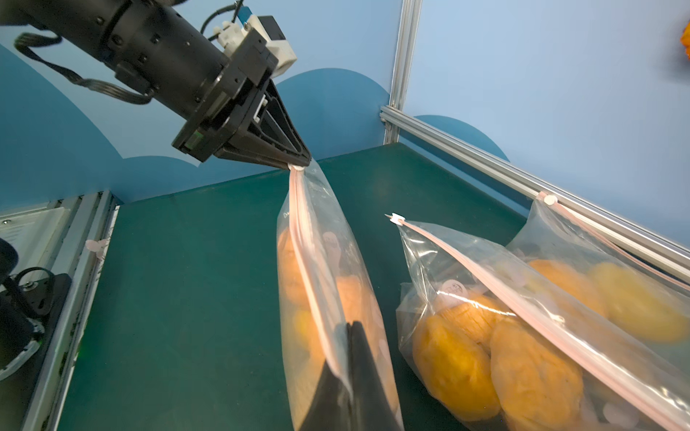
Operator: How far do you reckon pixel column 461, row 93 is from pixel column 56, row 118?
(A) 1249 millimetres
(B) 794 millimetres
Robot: (B)
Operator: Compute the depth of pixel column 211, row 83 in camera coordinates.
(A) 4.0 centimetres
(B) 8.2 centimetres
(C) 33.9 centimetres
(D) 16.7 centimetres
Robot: (D)
